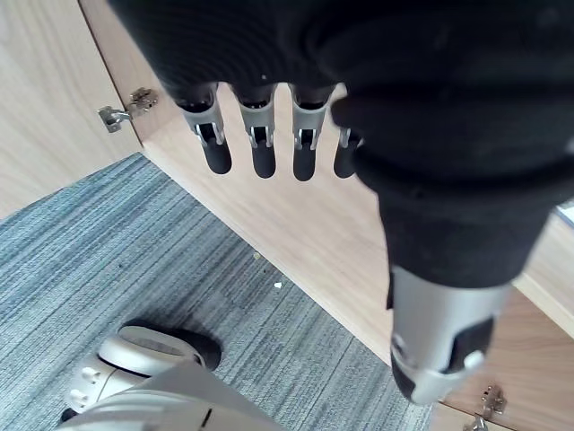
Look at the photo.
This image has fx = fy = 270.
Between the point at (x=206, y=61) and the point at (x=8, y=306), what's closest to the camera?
The point at (x=206, y=61).

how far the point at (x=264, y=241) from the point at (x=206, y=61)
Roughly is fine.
51 cm.

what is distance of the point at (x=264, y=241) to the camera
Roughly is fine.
57 cm.

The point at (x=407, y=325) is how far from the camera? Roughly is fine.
7 cm.

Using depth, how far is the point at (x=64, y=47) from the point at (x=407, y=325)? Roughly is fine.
47 cm.

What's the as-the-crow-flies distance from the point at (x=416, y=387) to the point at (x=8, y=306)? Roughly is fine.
69 cm.

